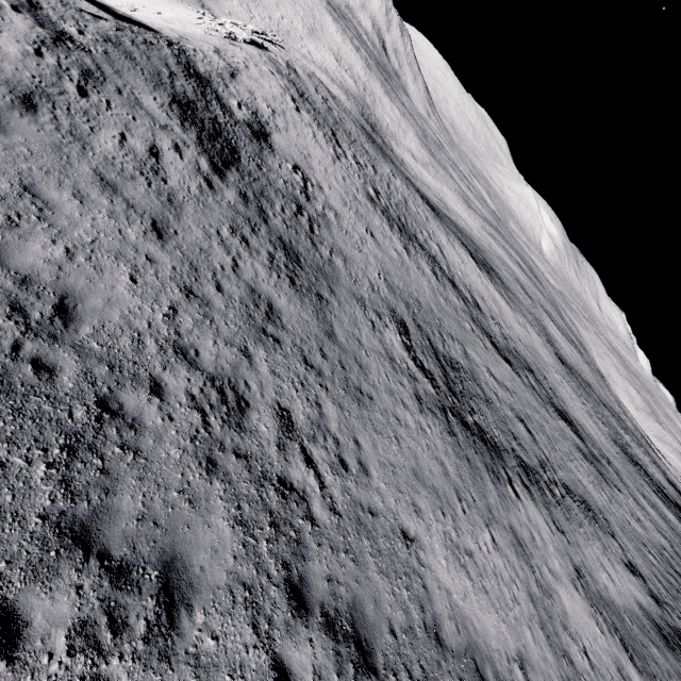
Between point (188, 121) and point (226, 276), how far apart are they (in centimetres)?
866

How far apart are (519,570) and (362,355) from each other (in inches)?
376

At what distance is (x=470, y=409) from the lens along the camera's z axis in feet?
57.7

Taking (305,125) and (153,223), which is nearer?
(153,223)

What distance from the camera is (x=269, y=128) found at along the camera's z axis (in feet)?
67.5

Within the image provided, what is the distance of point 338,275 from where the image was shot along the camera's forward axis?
16.6 metres

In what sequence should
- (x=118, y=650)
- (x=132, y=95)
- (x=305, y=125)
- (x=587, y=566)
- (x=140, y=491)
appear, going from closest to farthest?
(x=118, y=650) → (x=140, y=491) → (x=132, y=95) → (x=587, y=566) → (x=305, y=125)

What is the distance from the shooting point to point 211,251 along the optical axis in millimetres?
11234

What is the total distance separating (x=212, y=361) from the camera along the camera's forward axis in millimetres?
8781

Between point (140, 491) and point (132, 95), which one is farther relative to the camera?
point (132, 95)

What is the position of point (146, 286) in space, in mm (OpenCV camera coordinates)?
(-4977, -1377, 8727)

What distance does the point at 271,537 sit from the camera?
280 inches

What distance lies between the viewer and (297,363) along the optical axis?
10922mm

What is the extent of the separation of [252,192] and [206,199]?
3081 millimetres

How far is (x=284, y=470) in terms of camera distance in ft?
27.2

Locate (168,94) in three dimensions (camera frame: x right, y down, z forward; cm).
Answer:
(-746, -1069, 1477)

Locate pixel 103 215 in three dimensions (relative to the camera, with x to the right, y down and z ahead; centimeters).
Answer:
(-632, -334, 909)

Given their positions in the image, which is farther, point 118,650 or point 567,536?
point 567,536

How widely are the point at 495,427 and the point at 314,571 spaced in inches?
555

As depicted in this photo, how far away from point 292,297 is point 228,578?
903cm

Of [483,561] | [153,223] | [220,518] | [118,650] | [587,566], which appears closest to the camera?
[118,650]

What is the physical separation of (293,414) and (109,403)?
173 inches

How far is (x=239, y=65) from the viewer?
23.6 meters
